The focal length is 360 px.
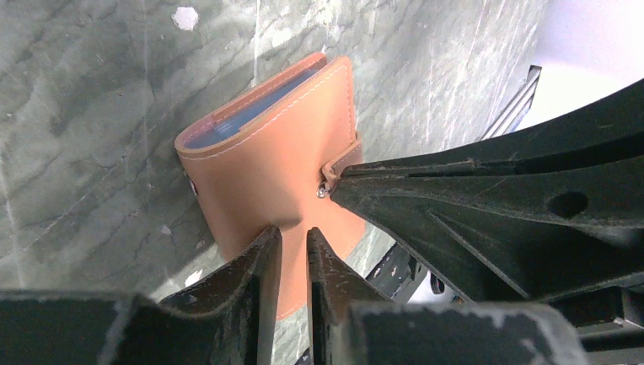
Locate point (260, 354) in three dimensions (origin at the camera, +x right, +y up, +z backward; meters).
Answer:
(-0.016, -0.046, -0.095)

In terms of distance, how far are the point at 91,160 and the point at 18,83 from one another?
25 mm

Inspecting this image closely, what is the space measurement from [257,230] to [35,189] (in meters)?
0.071

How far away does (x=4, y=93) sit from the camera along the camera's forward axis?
7.7 centimetres

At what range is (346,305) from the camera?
0.238 feet

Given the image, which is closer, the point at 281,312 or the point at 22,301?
the point at 22,301

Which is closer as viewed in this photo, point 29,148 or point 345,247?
point 29,148

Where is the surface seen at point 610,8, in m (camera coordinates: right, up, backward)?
(0.348, 0.211, -0.454)

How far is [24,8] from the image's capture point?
7.5 cm

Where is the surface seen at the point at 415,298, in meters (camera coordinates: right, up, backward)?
(0.114, -0.142, -0.446)

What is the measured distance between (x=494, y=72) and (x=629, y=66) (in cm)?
25.4

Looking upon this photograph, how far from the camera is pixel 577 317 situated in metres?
0.114

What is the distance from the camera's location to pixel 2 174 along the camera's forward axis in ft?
0.267

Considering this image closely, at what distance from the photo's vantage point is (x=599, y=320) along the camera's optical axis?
108 millimetres

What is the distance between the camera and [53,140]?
87 mm

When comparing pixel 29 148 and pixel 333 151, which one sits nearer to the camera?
pixel 29 148

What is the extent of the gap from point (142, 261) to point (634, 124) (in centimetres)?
15.2

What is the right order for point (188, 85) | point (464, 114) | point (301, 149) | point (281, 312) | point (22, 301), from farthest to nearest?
point (464, 114) > point (281, 312) > point (301, 149) > point (188, 85) > point (22, 301)

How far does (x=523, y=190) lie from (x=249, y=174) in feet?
0.278

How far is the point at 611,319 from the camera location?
0.104 meters

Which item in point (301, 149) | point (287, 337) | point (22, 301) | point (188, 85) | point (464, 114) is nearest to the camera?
point (22, 301)

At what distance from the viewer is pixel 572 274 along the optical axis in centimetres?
11.6

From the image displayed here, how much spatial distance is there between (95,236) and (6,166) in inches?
1.22
